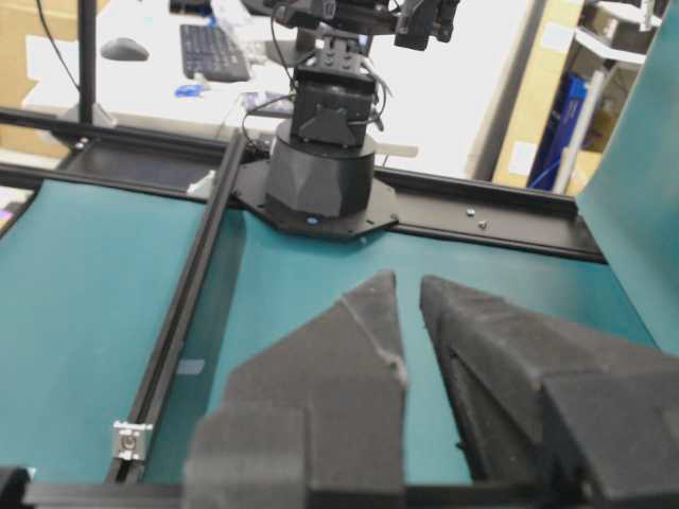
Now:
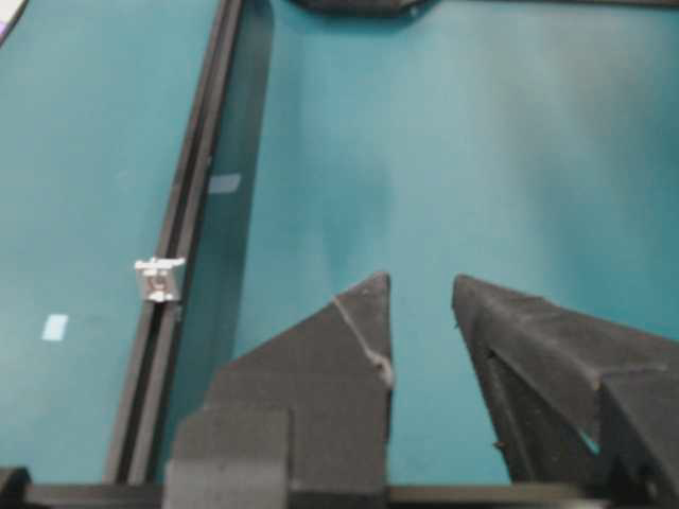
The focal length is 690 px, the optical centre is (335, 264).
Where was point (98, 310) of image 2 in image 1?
[65, 466]
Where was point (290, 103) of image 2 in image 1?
[253, 304]
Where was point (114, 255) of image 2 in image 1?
[86, 419]
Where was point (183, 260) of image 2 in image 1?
[151, 426]
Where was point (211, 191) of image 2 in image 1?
[179, 372]
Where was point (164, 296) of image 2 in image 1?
[132, 455]
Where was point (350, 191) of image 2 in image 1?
hidden
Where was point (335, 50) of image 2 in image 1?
[296, 265]
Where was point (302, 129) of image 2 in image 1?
[262, 327]
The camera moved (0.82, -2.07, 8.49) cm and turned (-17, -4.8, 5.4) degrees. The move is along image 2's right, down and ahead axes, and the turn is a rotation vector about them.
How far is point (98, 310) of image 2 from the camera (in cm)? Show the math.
Match in image 1: (65, 466)
Lens distortion: small
Without the rotation = (65, 466) rotated by (17, 4.8, -5.4) degrees = (149, 273)
Shift in x = 149 − 98 = 51 px
Pixels from centre = 149 − 335 = -186 px
Depth = (focal length × move right − pixels from centre × move ahead) / shift = (690 × 0.82 − (-186) × 8.49) / 51 = (565.8 − (-1579.14)) / 51 = 2144.94 / 51 = 42.1 cm
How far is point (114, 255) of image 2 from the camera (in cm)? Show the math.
Match in image 1: (86, 419)
Lens distortion: small
Without the rotation = (86, 419) rotated by (17, 4.8, -5.4) degrees = (161, 229)
Shift in x = 161 − 114 = 47 px
Pixels from centre = 161 − 335 = -174 px
Depth = (focal length × move right − pixels from centre × move ahead) / shift = (690 × 0.82 − (-174) × 8.49) / 47 = (565.8 − (-1477.26)) / 47 = 2043.06 / 47 = 43.5 cm
